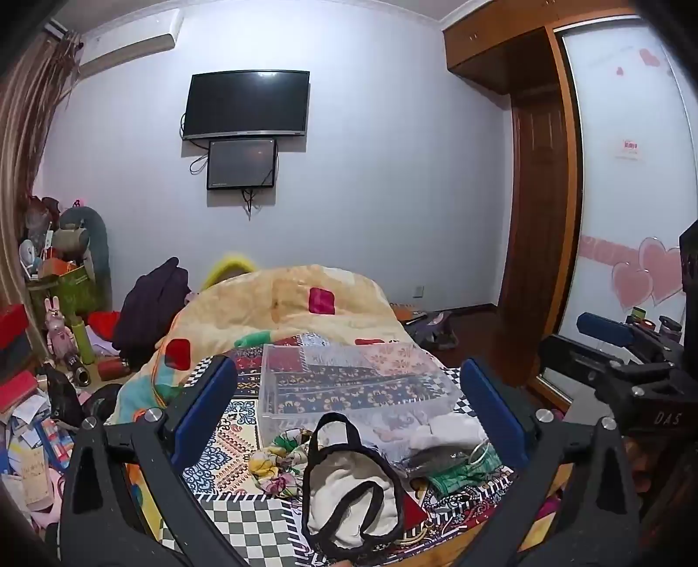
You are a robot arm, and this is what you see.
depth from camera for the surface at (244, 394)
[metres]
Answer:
0.374 metres.
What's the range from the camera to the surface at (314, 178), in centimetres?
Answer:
152.1 centimetres.
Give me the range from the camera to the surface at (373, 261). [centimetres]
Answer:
180.1 centimetres.
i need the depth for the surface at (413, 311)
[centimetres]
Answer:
164.9 centimetres.
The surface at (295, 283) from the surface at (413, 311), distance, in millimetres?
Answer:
1004 millimetres.
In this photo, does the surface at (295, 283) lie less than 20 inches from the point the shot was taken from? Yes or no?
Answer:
No.
